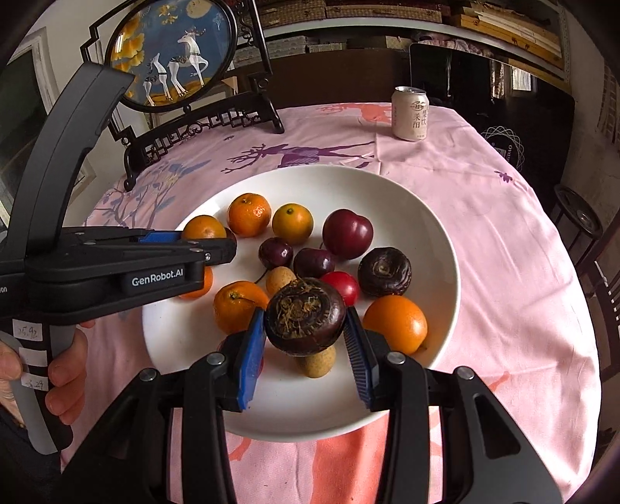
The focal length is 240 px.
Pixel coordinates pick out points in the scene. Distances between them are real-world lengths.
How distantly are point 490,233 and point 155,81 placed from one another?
2.089 feet

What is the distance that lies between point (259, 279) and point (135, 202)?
1.181ft

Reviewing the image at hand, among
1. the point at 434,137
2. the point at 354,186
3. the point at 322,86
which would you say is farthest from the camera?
the point at 322,86

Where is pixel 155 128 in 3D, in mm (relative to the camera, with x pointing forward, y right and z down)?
(415, -350, -287)

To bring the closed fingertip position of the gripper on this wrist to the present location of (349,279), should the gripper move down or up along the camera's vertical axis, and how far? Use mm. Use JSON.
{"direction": "up", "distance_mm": 19}

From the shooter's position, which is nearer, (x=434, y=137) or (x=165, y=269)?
(x=165, y=269)

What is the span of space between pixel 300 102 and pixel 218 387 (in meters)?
1.207

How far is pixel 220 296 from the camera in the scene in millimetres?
148

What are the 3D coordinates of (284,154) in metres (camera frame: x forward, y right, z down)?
(0.350, -0.034, -0.154)

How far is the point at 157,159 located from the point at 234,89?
0.784m

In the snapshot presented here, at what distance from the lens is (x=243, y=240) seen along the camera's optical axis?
0.231 metres

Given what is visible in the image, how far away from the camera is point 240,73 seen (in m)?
0.938

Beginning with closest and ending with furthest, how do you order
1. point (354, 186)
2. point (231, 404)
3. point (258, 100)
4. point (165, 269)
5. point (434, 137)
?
1. point (231, 404)
2. point (165, 269)
3. point (354, 186)
4. point (434, 137)
5. point (258, 100)

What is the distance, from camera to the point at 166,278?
8.6 centimetres

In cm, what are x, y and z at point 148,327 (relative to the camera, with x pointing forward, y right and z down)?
(14.8, -12.2, 5.7)

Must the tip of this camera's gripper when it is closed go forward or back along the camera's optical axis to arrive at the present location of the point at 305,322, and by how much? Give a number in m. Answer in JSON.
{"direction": "back", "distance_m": 0.025}

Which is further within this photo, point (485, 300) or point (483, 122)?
point (483, 122)

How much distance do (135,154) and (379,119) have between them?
0.563 m

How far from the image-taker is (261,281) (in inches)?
7.71

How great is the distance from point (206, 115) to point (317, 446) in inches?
22.79

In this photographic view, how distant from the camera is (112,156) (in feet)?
3.207

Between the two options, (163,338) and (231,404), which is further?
(163,338)

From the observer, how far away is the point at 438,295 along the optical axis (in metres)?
0.142

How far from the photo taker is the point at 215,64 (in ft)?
1.173

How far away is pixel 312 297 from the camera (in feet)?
0.364

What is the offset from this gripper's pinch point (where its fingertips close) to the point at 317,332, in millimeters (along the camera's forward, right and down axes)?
(-26, 4, -1)

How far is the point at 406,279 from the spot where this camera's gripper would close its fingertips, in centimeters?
7.5
